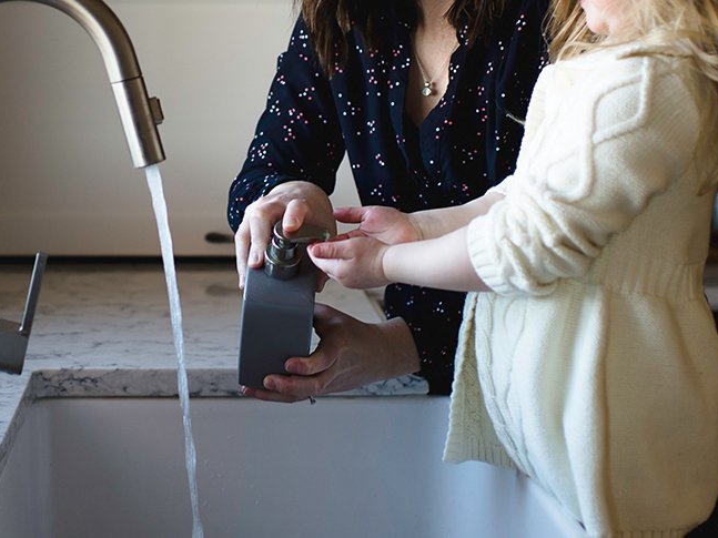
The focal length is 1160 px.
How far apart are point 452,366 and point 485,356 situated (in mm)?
207

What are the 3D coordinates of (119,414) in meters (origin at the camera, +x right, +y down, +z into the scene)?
(-0.26, 0.16, 1.24)

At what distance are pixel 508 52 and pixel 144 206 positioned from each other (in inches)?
32.6

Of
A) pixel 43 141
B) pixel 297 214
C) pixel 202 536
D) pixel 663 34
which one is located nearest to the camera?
pixel 663 34

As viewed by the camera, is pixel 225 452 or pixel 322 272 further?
pixel 225 452

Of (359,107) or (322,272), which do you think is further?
(359,107)

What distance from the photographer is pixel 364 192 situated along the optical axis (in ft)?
4.26

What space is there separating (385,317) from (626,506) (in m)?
0.57

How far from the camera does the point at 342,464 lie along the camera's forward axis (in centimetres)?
128

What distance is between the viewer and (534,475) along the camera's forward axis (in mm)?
1027

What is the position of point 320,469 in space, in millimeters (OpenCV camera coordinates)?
(-43, 223, 1283)

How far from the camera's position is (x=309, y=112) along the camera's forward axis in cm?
130

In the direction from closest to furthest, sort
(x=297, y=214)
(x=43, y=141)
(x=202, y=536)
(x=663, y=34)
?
1. (x=663, y=34)
2. (x=297, y=214)
3. (x=202, y=536)
4. (x=43, y=141)

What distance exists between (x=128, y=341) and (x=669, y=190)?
2.34ft

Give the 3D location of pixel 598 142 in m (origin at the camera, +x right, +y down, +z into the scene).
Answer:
(0.17, -0.09, 0.83)

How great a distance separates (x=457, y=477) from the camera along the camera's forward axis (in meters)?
1.26

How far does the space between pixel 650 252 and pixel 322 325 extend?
376mm

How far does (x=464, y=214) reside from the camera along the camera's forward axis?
42.6 inches

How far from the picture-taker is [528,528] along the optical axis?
1.10m

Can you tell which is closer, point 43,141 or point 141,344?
point 141,344

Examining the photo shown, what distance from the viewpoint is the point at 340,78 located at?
1.26 m

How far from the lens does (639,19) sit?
902 millimetres

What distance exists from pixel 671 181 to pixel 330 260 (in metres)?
0.28
